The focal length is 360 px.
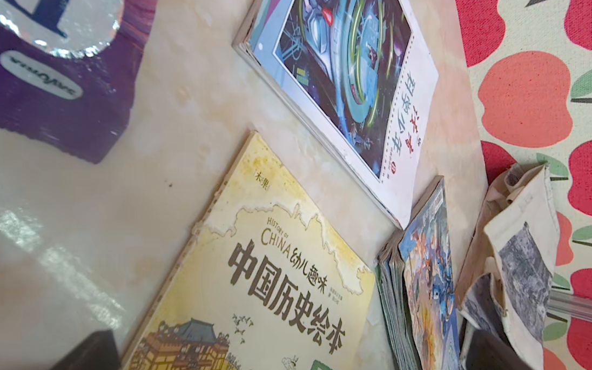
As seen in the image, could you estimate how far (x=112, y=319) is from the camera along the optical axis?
15.4 centimetres

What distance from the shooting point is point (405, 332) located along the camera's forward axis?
36.4cm

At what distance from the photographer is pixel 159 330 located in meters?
0.170

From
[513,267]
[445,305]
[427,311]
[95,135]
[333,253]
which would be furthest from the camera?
[513,267]

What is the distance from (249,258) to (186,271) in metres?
0.043

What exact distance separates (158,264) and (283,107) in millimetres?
112

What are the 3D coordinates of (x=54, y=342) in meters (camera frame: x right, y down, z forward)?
(-0.088, 0.053, 0.138)

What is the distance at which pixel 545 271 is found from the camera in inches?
27.14

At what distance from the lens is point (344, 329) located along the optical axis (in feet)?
0.996

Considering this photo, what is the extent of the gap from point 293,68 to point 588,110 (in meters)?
0.576

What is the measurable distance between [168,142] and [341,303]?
0.193m

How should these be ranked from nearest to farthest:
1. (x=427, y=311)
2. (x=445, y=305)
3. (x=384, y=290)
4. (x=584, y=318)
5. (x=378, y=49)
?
(x=378, y=49)
(x=384, y=290)
(x=427, y=311)
(x=445, y=305)
(x=584, y=318)

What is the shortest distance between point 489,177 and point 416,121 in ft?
1.385

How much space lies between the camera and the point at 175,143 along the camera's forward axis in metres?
0.169

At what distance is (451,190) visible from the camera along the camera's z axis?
51.9 cm

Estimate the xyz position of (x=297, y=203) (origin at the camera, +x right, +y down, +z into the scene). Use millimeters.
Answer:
(1, 10, 243)

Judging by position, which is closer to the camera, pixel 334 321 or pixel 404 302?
pixel 334 321

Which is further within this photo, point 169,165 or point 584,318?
point 584,318

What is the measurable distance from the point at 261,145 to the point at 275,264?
70 mm

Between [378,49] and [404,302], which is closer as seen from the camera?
[378,49]

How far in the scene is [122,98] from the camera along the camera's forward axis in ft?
0.426

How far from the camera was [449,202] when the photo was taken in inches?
20.32

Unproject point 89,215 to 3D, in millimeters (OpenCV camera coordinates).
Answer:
(-80, 10, 142)
